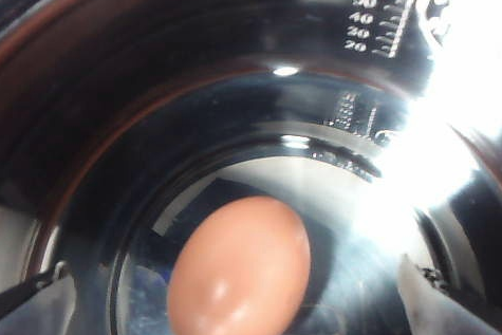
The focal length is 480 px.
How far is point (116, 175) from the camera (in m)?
0.191
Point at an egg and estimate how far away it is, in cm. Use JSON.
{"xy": [240, 280], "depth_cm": 14.1}
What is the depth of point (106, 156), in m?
0.182
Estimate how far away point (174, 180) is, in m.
0.212
